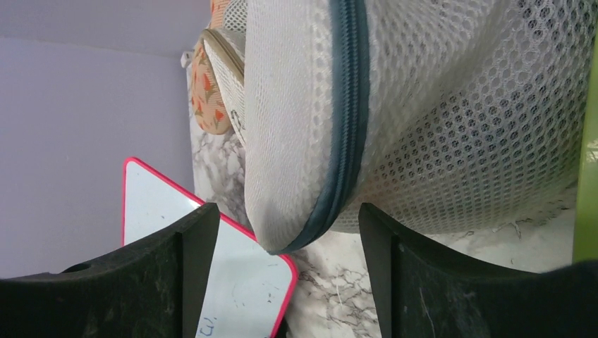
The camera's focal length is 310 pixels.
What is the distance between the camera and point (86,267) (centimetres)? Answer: Around 7.3 cm.
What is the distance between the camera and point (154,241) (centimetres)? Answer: Around 9.6 cm.
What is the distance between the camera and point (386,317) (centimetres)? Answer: Around 10.6 cm.
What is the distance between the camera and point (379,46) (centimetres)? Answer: Around 8.0 cm.
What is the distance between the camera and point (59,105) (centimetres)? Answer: Around 64.9 cm.
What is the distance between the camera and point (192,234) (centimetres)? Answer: Around 11.3 cm.
